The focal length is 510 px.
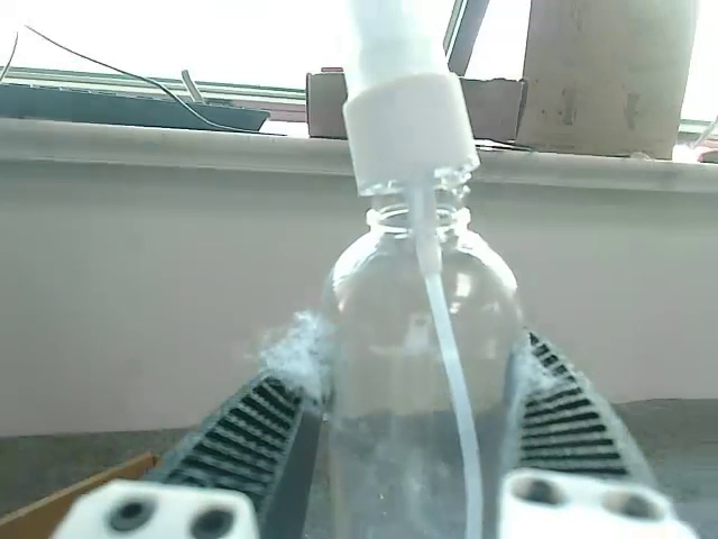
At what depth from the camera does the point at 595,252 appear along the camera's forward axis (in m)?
0.51

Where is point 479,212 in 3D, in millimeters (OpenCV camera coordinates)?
(116, -52, 481)

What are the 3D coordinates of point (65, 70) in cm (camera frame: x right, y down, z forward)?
(-42.1, -28.4, 73.1)

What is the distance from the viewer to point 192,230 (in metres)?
0.44

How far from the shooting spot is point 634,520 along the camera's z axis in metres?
0.07

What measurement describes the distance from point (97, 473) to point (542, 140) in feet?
1.65

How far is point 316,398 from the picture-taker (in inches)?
4.43

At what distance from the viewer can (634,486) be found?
0.07 metres

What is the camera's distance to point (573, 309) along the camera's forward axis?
52.1 cm

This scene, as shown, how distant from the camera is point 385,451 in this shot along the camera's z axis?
114 mm

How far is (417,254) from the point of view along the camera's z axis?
105mm

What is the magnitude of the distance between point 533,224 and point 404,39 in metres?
0.43

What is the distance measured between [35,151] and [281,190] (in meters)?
0.18

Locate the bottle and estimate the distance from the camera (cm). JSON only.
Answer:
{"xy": [422, 361], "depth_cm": 10.5}

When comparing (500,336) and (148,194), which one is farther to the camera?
(148,194)

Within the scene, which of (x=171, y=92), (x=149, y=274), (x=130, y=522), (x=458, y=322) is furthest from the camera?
(x=171, y=92)

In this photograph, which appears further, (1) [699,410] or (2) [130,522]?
(1) [699,410]

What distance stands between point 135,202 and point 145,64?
1.403 ft
